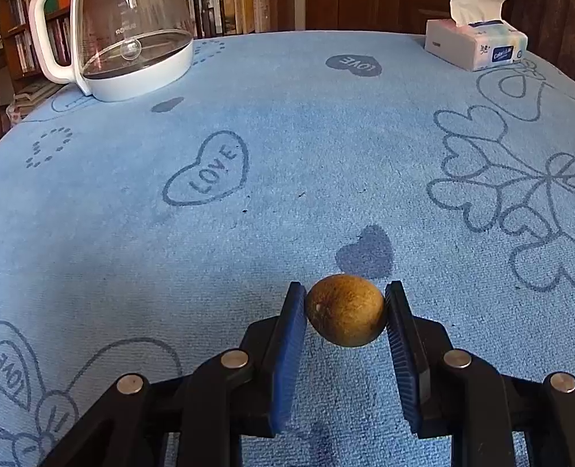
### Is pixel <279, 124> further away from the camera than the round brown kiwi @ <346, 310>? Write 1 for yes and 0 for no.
1

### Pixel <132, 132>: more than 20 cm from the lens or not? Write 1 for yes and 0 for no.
1

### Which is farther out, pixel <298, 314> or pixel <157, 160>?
It's pixel <157, 160>.

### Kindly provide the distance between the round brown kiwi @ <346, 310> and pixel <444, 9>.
My estimate is 136.2 cm.

